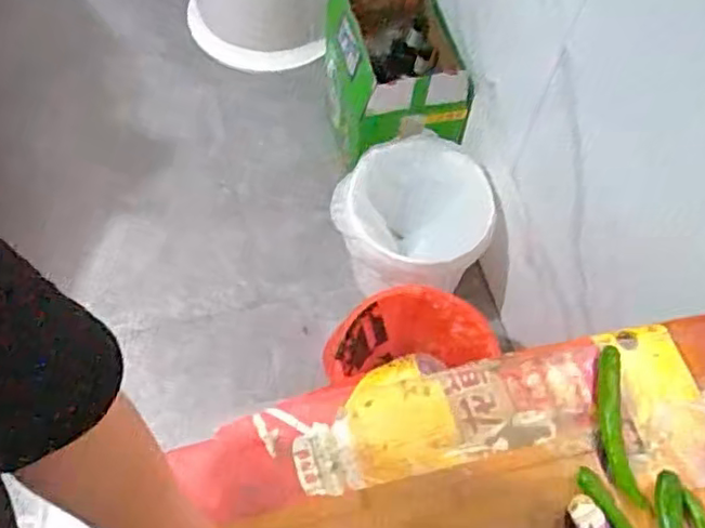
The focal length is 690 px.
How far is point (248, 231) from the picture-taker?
60.13 inches

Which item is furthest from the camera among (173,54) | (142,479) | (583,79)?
(173,54)

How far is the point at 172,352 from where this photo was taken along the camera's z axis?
4.504ft

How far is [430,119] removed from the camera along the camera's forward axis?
1297mm

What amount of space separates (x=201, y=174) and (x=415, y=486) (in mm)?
1129

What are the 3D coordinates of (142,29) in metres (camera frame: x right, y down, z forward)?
(-0.549, -0.613, 1.803)

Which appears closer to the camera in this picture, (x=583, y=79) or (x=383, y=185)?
(x=583, y=79)

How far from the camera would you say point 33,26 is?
157.6cm

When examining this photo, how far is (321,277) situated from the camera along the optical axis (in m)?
1.451

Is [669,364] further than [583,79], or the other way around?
[583,79]

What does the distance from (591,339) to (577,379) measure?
1.84 inches

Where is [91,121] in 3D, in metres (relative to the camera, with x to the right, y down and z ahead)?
(-0.600, -0.327, 1.584)

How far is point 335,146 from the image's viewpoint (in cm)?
154.6

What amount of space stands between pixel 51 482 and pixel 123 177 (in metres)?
1.219

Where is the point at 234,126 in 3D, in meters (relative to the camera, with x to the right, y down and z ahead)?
(-0.278, -0.325, 1.622)

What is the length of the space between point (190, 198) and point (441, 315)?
704 millimetres

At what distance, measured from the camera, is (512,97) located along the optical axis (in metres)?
1.196

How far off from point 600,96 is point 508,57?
19.0 cm

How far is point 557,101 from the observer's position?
1.123m

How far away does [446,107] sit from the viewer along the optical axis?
1.271 metres

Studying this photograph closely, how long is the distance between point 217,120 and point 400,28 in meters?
0.495

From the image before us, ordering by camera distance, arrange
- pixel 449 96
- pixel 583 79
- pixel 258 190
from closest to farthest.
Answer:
pixel 583 79
pixel 449 96
pixel 258 190

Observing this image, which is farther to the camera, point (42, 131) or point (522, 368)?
point (42, 131)
